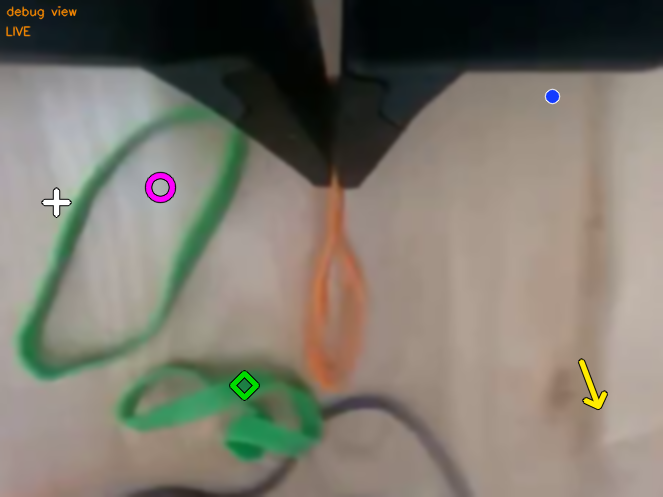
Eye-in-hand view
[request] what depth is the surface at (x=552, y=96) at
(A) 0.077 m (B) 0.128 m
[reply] (B) 0.128 m
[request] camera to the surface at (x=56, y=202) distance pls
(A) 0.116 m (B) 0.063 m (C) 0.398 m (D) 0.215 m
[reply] (A) 0.116 m
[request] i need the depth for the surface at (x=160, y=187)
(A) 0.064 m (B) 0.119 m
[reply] (B) 0.119 m
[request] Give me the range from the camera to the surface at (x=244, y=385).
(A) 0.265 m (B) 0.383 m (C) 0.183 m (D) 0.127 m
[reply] (D) 0.127 m
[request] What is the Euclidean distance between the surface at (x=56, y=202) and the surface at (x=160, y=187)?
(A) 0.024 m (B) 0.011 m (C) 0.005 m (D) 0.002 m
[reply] (A) 0.024 m
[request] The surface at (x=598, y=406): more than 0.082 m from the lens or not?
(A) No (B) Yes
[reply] (B) Yes
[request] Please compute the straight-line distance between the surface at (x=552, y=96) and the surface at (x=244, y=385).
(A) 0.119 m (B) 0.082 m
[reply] (A) 0.119 m
